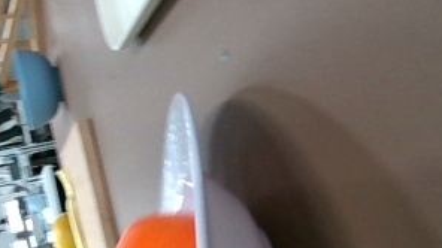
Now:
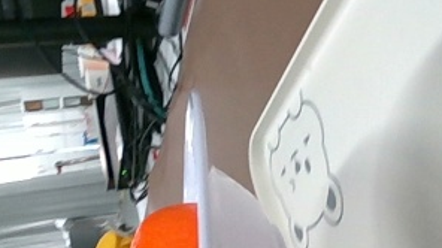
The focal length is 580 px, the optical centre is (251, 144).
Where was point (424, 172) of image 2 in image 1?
out of view
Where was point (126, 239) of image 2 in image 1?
out of view
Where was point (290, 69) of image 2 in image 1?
out of view
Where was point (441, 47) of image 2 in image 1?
out of view
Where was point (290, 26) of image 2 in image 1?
out of view
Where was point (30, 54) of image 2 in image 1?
out of view
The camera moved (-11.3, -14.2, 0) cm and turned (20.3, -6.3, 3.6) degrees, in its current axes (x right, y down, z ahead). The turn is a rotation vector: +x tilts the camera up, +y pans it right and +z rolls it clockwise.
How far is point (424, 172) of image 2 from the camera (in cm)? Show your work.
Same point in image 1: out of view, so can't triangulate
Depth by eye ≈ 29.5 cm
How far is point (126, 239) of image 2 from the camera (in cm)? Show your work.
Same point in image 1: out of view, so can't triangulate
Depth by eye ≈ 102.4 cm
